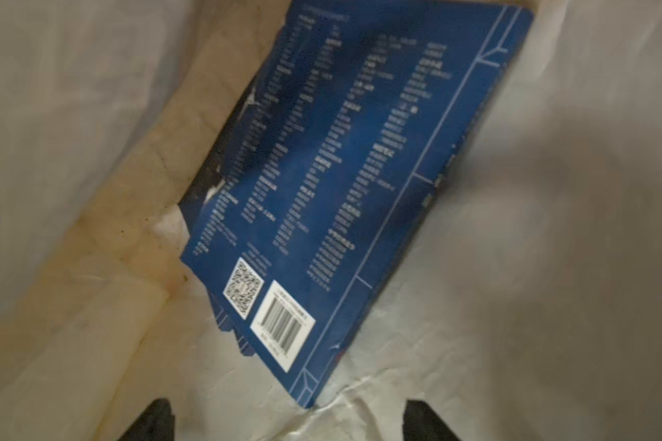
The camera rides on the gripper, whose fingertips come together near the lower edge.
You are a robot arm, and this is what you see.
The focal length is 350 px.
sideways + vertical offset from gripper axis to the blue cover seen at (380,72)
right: 4.3 centimeters, up: 7.5 centimeters
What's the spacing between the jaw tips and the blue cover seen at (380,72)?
about 14.6 centimeters
